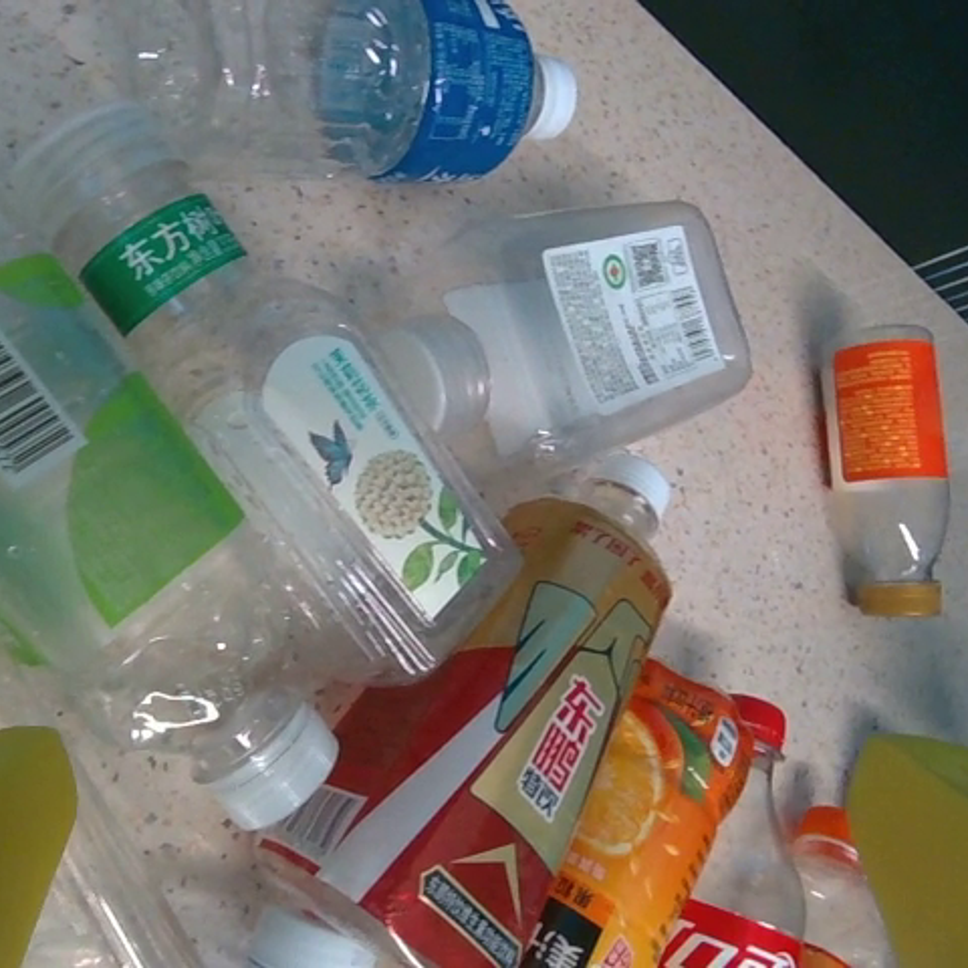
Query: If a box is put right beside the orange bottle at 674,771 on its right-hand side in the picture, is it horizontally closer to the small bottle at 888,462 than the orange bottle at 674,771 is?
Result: Yes
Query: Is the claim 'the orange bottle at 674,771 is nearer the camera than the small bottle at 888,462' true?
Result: Yes
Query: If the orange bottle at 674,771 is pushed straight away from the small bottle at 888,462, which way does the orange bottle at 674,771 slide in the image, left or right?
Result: Left
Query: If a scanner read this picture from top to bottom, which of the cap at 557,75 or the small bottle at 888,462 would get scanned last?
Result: The small bottle
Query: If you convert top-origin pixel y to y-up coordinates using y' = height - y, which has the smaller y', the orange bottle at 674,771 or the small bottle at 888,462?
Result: The orange bottle
